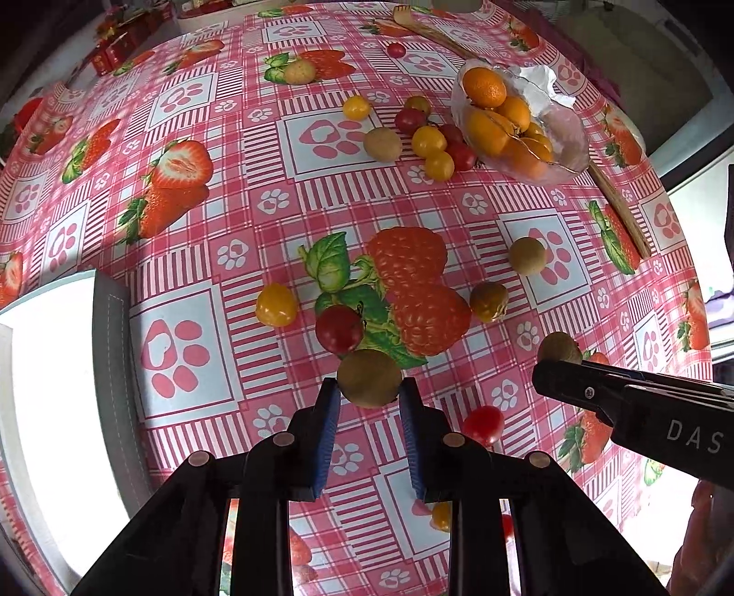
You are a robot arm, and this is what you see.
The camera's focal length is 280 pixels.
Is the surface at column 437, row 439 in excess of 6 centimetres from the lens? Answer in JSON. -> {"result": true}
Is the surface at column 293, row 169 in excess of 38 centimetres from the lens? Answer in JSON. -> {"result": false}
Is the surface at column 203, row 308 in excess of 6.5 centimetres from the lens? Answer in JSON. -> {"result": true}
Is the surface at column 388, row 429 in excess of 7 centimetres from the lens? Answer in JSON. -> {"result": true}
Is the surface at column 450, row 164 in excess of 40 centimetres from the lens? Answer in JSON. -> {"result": false}
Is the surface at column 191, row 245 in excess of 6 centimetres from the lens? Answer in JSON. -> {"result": true}
